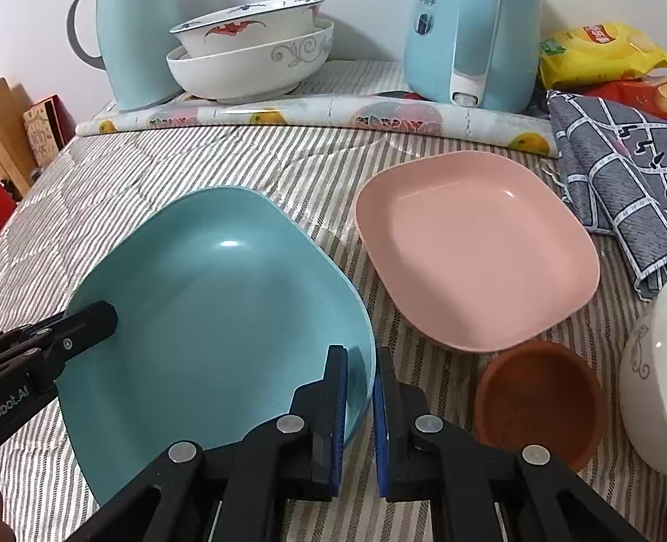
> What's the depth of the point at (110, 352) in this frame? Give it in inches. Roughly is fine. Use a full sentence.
The point at (110, 352) has a depth from the camera of 6 in.
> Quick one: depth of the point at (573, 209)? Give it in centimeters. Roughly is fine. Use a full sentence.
Seen from the camera, the point at (573, 209) lies at a depth of 22 cm.
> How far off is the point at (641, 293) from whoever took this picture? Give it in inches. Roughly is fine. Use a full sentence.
In camera coordinates, the point at (641, 293) has a depth of 7 in.
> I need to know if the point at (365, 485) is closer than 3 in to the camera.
no
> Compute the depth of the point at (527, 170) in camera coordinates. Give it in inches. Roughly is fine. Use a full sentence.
Measured from the camera, the point at (527, 170) is 8 in away.
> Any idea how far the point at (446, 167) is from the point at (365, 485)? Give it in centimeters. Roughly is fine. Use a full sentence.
The direct distance between the point at (446, 167) and the point at (365, 485) works out to 21 cm.
